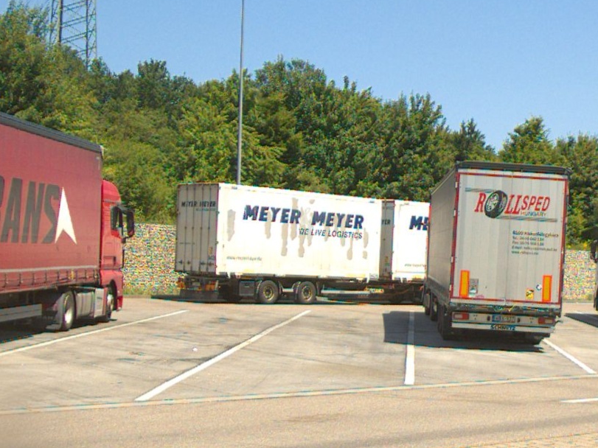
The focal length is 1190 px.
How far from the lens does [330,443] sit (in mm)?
11108

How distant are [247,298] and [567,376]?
23.6m

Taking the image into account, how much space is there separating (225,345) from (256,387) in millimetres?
7156

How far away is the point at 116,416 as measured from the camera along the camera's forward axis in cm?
1374

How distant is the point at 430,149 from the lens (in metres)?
61.5

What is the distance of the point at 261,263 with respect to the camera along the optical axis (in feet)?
143

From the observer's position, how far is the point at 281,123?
5649 cm

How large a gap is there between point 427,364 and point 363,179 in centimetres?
3591

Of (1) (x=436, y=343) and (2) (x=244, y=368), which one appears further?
(1) (x=436, y=343)

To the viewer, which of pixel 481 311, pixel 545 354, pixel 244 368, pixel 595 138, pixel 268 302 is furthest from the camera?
pixel 595 138

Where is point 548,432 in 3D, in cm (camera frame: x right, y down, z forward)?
(259, 206, 1212)

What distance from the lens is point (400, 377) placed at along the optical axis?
64.8ft

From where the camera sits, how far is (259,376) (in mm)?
19217

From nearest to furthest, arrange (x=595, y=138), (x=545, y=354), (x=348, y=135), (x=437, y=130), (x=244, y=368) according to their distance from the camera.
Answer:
(x=244, y=368) < (x=545, y=354) < (x=348, y=135) < (x=437, y=130) < (x=595, y=138)

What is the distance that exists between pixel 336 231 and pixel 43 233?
22.1 m

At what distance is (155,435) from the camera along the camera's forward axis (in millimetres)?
11842

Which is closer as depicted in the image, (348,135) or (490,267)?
(490,267)

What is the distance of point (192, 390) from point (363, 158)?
41859 mm

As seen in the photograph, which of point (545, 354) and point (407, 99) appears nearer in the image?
point (545, 354)

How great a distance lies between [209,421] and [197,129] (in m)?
40.7

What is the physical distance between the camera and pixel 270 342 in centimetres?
2587

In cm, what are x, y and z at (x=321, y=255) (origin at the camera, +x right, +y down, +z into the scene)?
(88, 112, 4528)

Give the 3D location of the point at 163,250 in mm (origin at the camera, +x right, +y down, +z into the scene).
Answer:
(-5226, 992, 47295)
